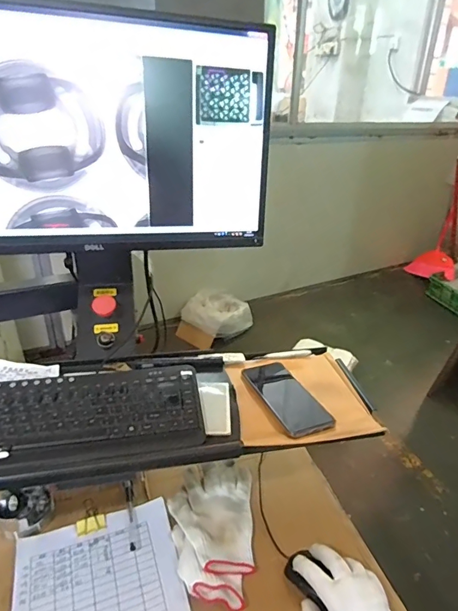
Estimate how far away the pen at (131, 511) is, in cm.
65.2
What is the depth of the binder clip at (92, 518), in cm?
63.9
